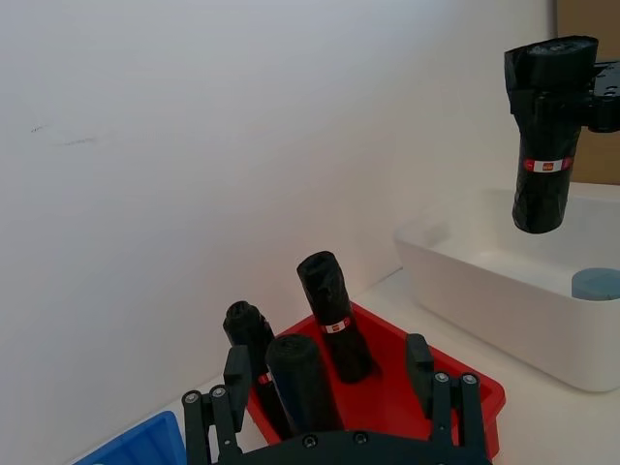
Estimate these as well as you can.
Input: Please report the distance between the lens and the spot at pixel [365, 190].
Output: 60.7 cm or so.
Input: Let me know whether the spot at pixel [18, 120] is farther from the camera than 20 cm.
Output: Yes
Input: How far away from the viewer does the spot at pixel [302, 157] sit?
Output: Its depth is about 54.4 cm.
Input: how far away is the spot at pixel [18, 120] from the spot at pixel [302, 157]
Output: approx 32.7 cm
